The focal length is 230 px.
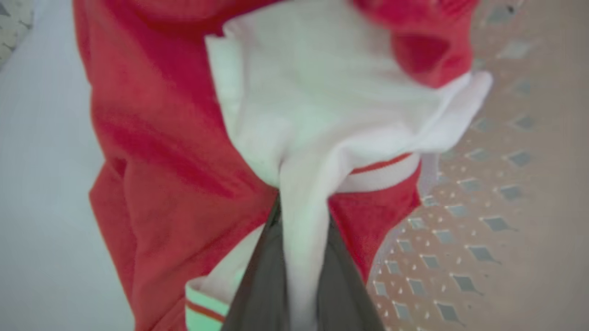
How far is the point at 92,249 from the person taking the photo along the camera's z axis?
12.1 cm

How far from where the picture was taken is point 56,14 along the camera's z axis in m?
0.094

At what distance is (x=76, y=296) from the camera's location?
0.403ft

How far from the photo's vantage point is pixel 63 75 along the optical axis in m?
0.105

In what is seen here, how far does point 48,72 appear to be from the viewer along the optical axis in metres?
0.098

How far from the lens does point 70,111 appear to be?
107 mm

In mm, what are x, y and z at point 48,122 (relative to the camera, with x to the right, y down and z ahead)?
(-118, -26, 101)

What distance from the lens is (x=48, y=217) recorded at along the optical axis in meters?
0.106

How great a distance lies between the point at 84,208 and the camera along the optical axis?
0.117 m

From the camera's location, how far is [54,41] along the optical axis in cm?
9.7
